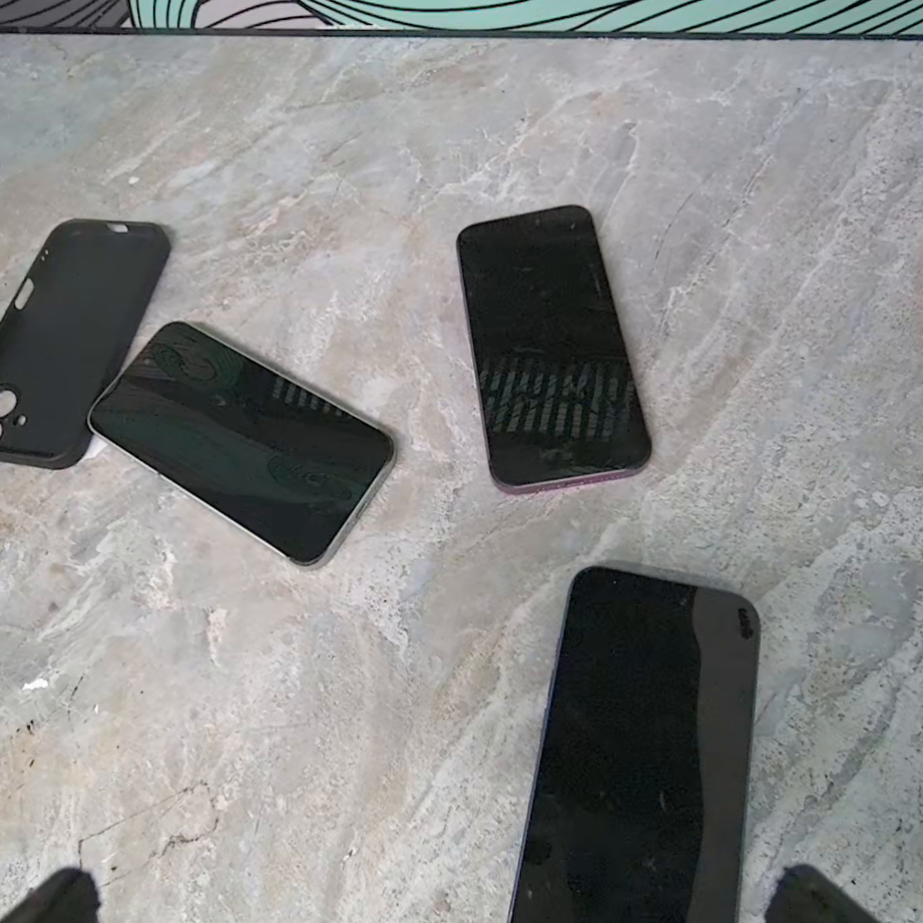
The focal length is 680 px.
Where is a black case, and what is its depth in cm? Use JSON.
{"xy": [56, 346], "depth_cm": 36.9}
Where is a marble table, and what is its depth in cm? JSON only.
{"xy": [898, 291], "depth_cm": 31.7}
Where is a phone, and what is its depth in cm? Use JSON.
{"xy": [637, 812], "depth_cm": 23.5}
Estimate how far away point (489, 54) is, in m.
0.427
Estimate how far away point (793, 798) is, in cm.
23.8
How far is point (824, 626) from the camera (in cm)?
26.0
